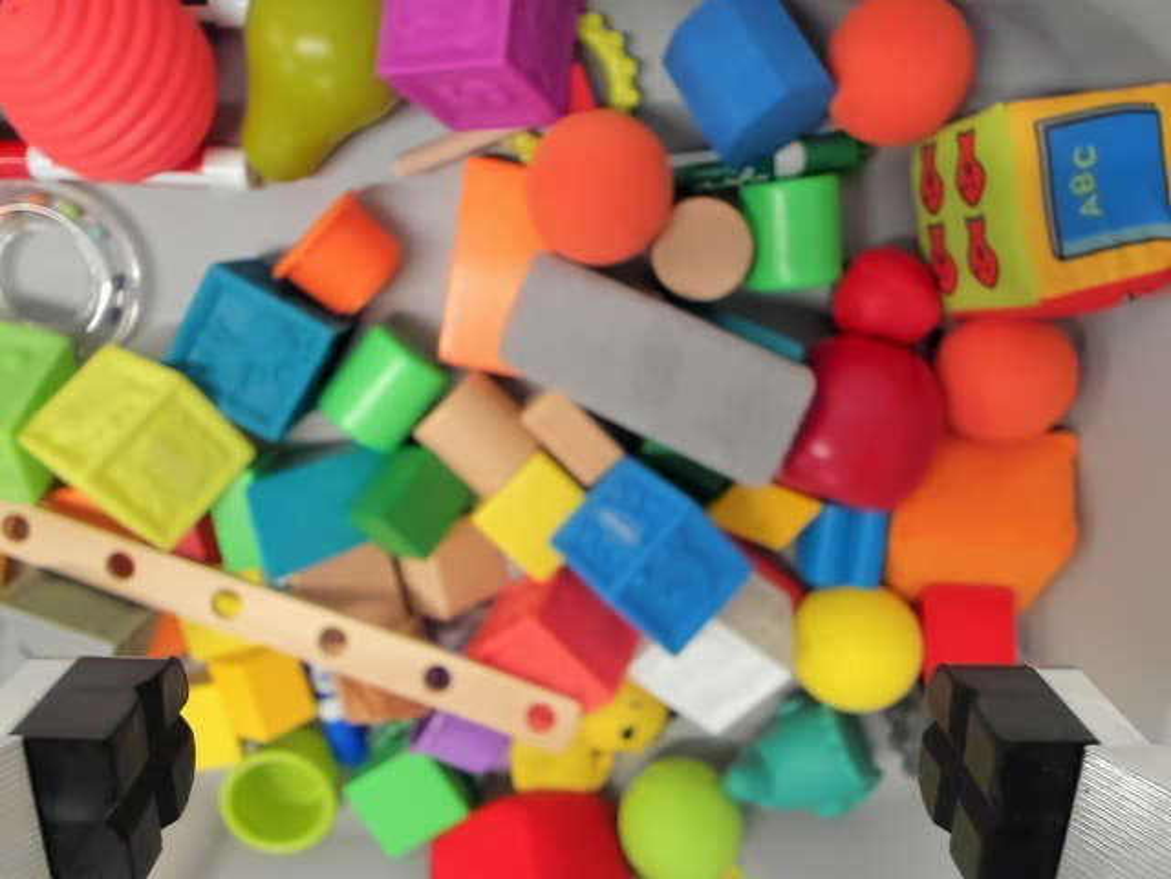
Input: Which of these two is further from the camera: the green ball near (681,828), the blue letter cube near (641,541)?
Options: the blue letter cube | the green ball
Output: the green ball
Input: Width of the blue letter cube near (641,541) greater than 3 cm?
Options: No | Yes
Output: Yes
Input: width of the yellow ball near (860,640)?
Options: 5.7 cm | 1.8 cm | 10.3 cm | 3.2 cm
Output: 5.7 cm
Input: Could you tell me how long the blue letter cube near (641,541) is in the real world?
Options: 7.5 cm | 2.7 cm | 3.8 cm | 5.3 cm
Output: 7.5 cm
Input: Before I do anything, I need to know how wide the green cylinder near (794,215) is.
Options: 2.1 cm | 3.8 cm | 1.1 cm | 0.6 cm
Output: 3.8 cm
